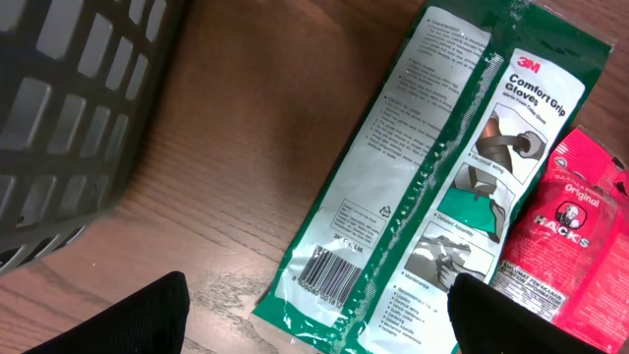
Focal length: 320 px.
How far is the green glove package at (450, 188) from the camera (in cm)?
22.8
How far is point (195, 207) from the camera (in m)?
0.235
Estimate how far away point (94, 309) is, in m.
0.231
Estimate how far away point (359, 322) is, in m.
0.223
